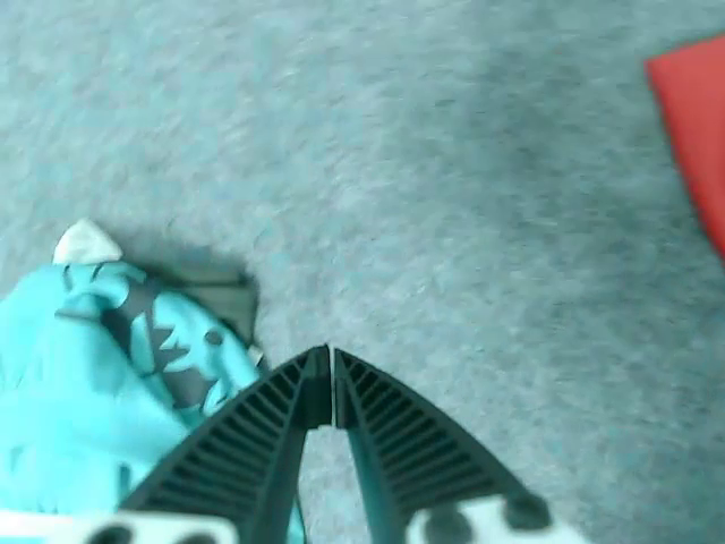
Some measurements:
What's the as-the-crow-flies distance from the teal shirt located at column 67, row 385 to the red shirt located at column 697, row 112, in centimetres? 32.0 cm or so.
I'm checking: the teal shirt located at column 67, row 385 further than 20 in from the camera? no
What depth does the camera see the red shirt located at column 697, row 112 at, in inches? Estimated at 9.4 in.
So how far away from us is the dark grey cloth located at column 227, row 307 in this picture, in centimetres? Roughly 28.2 cm from the viewpoint.
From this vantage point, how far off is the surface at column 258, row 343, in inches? The surface at column 258, row 343 sits about 11.6 in away.
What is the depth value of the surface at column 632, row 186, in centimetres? 25.4 cm, roughly.
